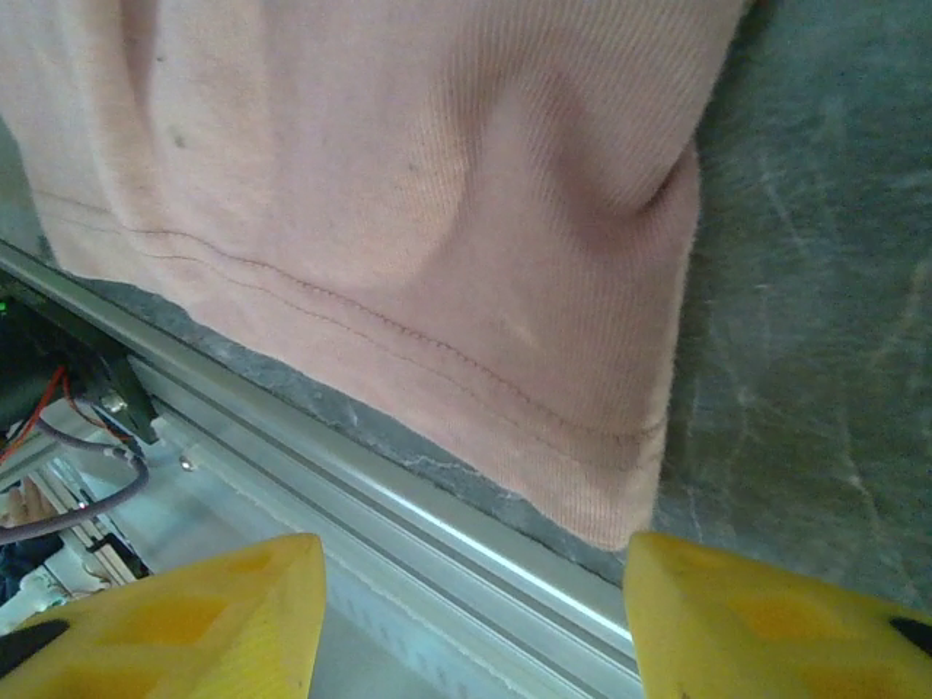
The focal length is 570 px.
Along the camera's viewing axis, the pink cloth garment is 8.7 centimetres out.
